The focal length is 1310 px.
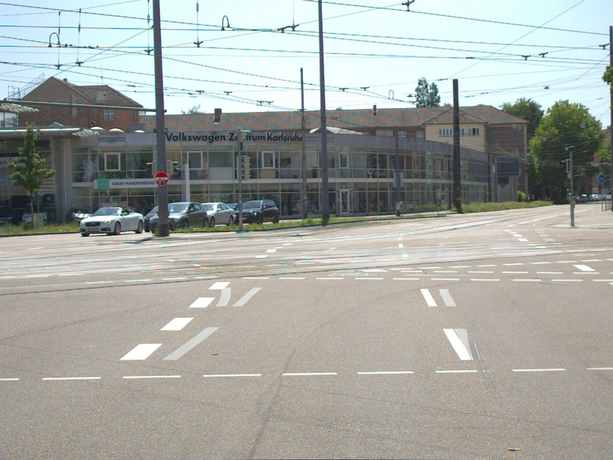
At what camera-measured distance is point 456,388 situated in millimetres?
10950

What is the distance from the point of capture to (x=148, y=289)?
2154 centimetres

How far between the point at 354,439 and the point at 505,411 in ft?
5.19

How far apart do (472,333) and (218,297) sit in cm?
592

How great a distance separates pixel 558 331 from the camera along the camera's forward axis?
51.3 ft

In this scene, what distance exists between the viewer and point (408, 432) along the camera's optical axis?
874 cm

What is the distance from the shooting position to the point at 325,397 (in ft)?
34.1

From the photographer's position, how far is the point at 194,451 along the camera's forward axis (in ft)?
26.7

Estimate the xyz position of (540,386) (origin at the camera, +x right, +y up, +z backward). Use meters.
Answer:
(1.97, -1.31, -11.02)

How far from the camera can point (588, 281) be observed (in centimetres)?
2308

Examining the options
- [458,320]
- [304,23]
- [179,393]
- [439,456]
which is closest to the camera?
[439,456]

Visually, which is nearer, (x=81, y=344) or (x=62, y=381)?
(x=62, y=381)

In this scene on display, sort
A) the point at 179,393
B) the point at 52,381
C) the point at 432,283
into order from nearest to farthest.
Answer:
the point at 179,393, the point at 52,381, the point at 432,283

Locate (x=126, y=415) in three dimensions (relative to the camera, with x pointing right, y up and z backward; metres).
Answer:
(-1.30, -1.33, -9.53)

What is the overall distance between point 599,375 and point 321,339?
12.6ft

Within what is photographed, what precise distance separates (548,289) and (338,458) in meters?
14.1

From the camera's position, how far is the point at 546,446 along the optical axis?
8.30 meters

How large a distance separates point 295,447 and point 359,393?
2.46m

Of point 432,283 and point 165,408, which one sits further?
point 432,283

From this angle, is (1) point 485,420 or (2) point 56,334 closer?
(1) point 485,420

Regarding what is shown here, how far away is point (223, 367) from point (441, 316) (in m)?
5.55

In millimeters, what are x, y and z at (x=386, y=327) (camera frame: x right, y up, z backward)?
(971, -1178, -15964)

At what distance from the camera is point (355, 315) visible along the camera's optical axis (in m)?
17.6
